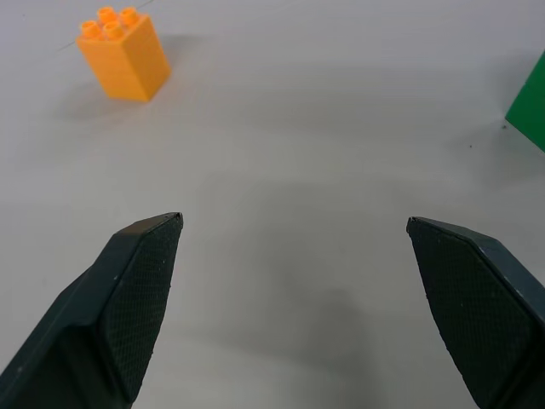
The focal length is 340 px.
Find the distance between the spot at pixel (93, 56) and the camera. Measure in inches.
7.6 in
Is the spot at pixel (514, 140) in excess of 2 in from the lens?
yes
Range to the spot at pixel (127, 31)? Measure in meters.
0.185 m
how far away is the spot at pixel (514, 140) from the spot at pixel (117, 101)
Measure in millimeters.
223 mm
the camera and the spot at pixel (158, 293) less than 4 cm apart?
no
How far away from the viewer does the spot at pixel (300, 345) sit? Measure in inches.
4.2 in
